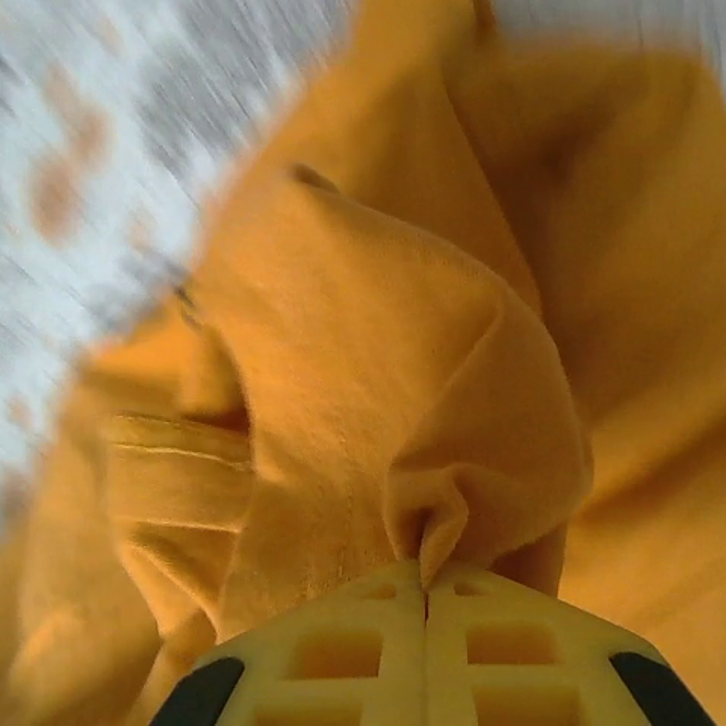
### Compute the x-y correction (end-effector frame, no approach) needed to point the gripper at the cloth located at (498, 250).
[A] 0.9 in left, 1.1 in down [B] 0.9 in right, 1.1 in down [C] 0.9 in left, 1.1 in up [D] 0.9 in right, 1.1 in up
D

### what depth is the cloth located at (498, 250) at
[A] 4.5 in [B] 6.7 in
B

